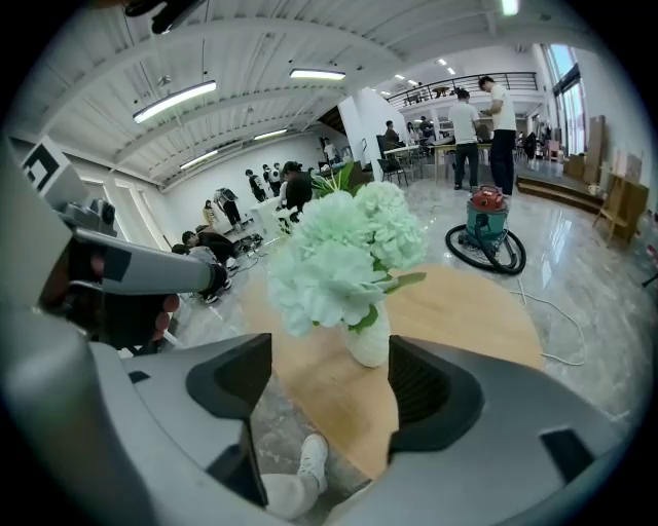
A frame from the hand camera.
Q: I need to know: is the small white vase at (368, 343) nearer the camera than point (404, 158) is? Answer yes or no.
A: yes
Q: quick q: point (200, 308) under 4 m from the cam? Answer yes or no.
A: yes
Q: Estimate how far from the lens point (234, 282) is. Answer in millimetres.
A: 1833 mm
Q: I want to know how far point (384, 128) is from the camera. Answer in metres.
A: 3.716 m
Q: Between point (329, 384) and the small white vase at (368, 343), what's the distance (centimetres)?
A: 13.9 cm
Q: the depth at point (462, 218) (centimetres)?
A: 135.1 cm
